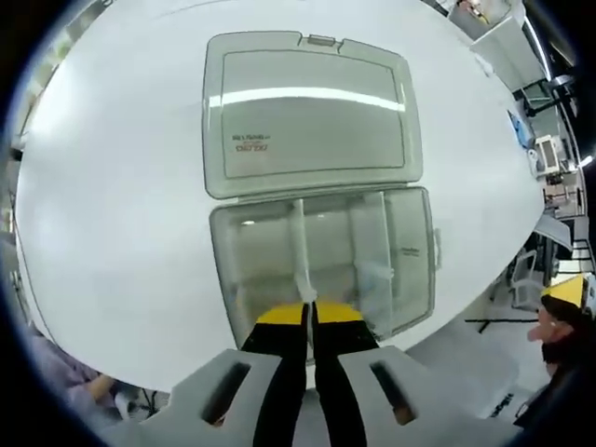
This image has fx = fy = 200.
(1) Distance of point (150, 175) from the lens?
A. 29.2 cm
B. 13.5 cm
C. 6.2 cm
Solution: B
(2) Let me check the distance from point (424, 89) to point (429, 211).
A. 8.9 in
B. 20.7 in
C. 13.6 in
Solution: A
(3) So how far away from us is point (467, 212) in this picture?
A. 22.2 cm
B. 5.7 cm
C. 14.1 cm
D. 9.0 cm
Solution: A
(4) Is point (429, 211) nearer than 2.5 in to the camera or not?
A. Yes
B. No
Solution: B
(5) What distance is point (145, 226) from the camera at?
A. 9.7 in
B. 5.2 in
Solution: B
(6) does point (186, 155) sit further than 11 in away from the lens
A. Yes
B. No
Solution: B
